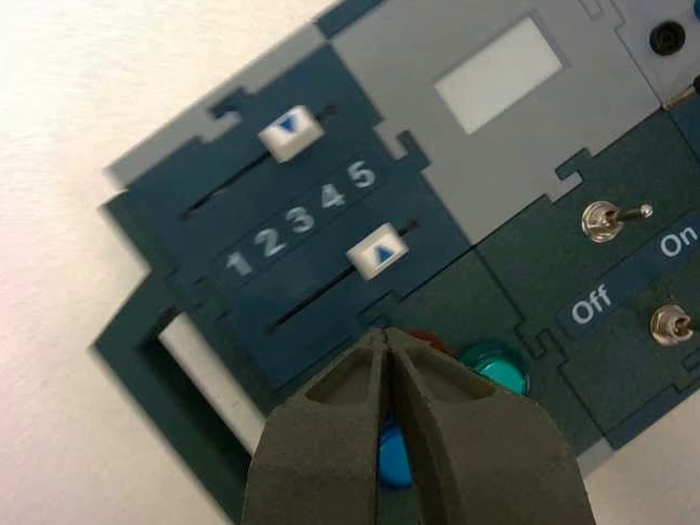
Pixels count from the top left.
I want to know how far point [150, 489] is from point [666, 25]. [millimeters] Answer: Around 347 mm
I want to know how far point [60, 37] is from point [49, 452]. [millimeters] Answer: Around 235 mm
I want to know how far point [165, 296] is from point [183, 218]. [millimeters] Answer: Around 31 mm
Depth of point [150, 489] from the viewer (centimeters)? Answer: Around 27.5 cm
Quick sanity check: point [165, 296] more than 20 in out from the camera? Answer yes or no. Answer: No
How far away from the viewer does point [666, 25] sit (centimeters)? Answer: Around 19.0 cm
